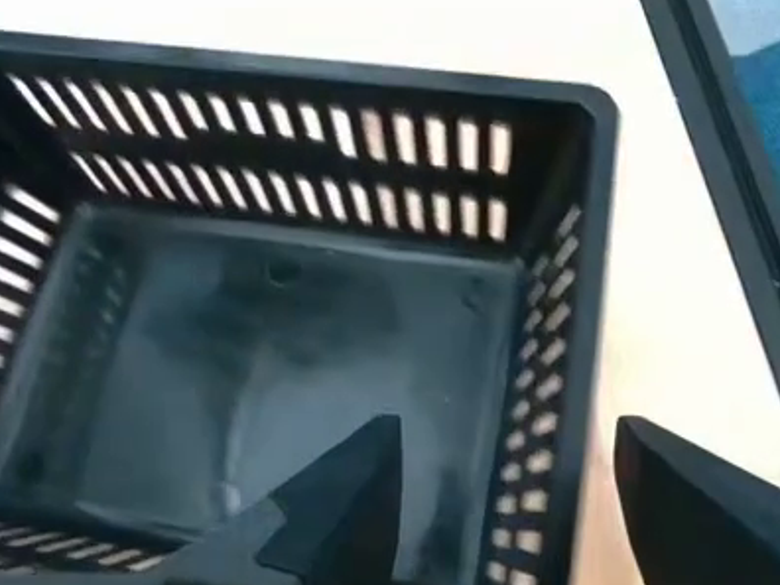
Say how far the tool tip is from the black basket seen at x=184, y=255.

~108 millimeters

